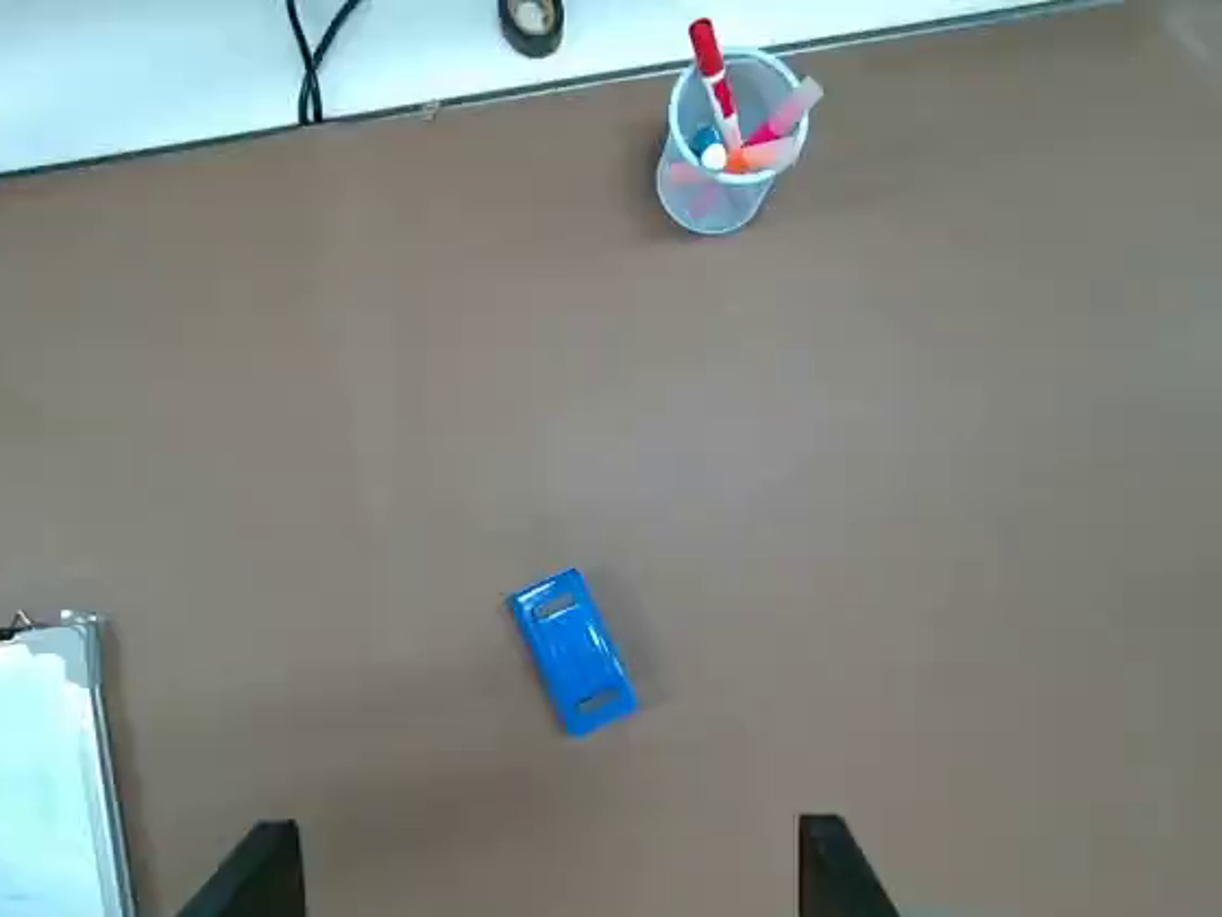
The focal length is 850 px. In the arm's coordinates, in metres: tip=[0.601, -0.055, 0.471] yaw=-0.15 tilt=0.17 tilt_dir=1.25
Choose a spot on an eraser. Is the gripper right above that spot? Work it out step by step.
Eraser: pixel (569, 652)
Spot straight below the gripper: (577, 636)
Gap right in the image ≈ -0.005 m
Gap up in the image ≈ -0.011 m
Image right, in the arm's axes = (cos(yaw), sin(yaw)) = (cos(-0.15), sin(-0.15)) = (0.989, -0.149)
Image up, in the arm's axes = (-sin(yaw), cos(yaw)) = (0.149, 0.989)
Move = gap right × image right + gap up × image up = -0.005 × (0.989, -0.149) + (-0.011) × (0.149, 0.989) = (-0.007, -0.010) m
Target = tip + move = (0.601, -0.055) + (-0.007, -0.010) = (0.594, -0.065) m
Distance to move = √((-0.007)² + (-0.010)²) = 0.012 m
Lined up (within 0.02 m)? 0.012 < 0.02, so yes
